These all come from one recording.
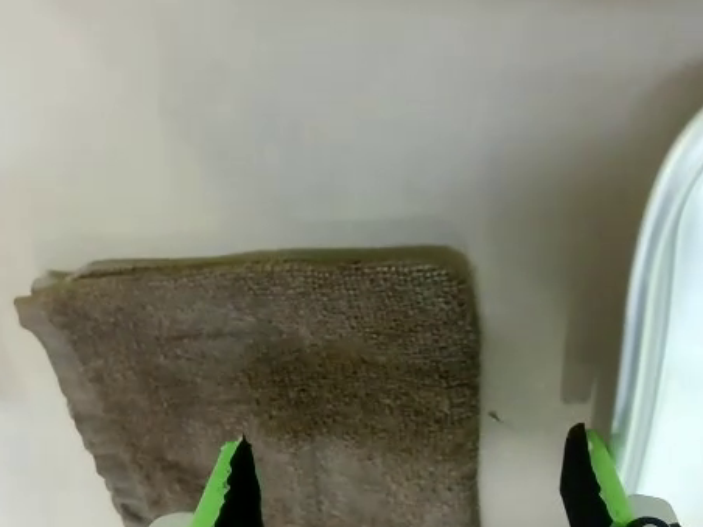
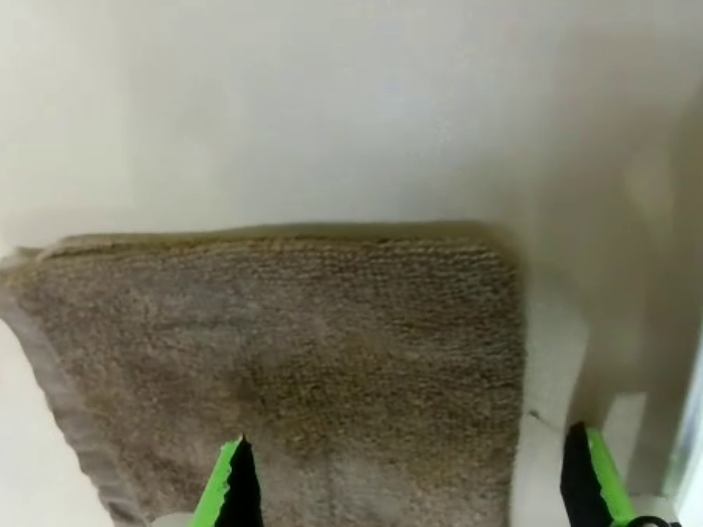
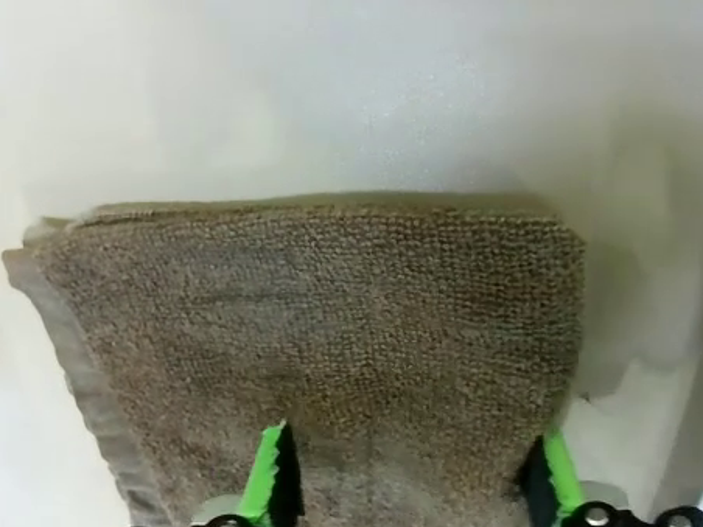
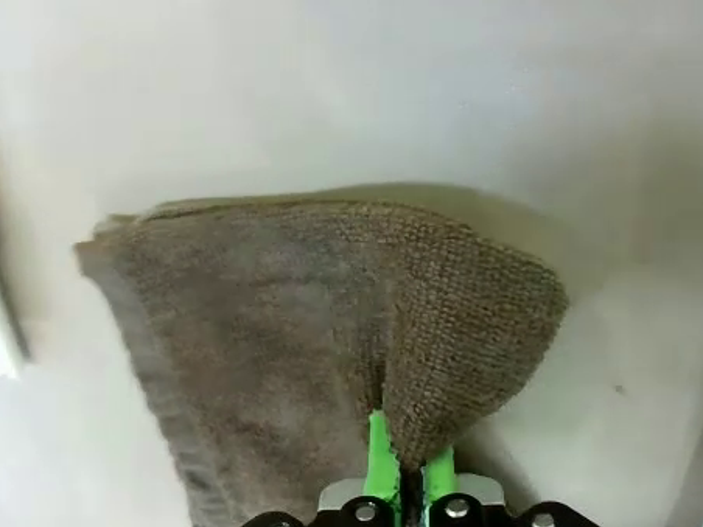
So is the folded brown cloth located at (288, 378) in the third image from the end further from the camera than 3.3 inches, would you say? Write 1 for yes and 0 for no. 1
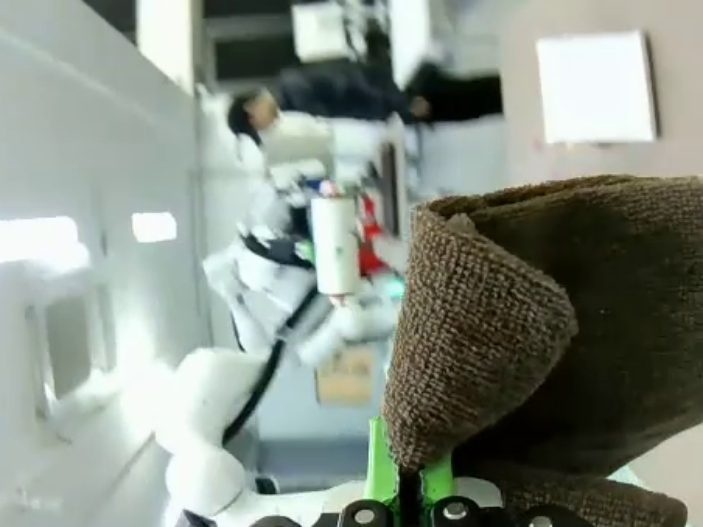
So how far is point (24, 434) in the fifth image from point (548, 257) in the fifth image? 107.6 inches
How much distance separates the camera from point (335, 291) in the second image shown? 5.1 inches
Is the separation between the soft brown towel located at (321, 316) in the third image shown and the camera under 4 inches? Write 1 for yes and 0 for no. 0
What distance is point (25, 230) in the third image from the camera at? 6.6 inches
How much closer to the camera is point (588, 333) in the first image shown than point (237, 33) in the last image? 232.4 inches
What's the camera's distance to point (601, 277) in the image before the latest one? 5.4 inches
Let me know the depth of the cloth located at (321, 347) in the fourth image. 6.2 inches
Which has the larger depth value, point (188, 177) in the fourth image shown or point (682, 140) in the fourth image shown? point (188, 177) in the fourth image shown
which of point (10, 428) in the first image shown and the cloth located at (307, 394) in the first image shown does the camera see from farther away point (10, 428) in the first image shown
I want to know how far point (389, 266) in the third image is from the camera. 5.1 inches
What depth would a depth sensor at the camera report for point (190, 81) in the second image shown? 5.0 inches
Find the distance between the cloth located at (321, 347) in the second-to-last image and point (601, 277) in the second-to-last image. 3.1 inches
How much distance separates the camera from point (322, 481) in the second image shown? 6.3 inches
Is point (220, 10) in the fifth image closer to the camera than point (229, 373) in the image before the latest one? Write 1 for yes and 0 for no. 0
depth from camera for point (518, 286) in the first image 5.7 inches
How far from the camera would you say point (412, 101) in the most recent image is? 89.0 inches
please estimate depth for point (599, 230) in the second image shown 4.6 inches
